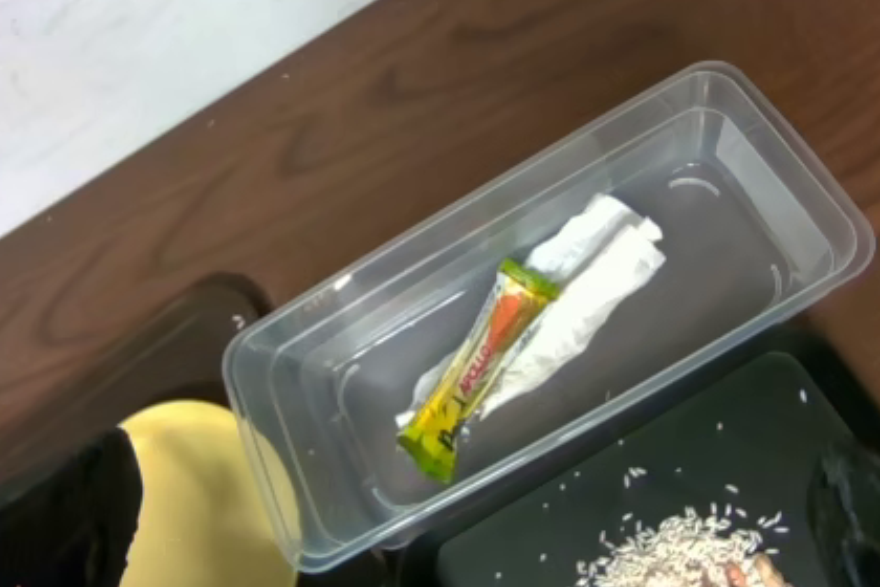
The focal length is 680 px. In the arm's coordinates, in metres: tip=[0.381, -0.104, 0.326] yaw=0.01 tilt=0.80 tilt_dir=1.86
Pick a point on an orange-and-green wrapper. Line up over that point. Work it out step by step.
Orange-and-green wrapper: pixel (524, 290)
Where the gripper would land: (622, 479)
Offset right in the picture ≈ -0.051 m
Offset up in the picture ≈ 0.112 m
Picture right, in the arm's axes = (cos(yaw), sin(yaw)) = (cos(0.01), sin(0.01)) = (1.000, 0.010)
Picture up, in the arm's axes = (-sin(yaw), cos(yaw)) = (-0.010, 1.000)
Move = offset right * picture right + offset up * picture up = -0.051 * (1.000, 0.010) + 0.112 * (-0.010, 1.000) = (-0.052, 0.111) m
New position = tip + move = (0.381, -0.104) + (-0.052, 0.111) = (0.329, 0.007) m
Length of the move = sqrt((-0.052)^2 + 0.111^2) = 0.123 m
Lined up before moving (within 0.02 m)? 0.123 >= 0.02, so no
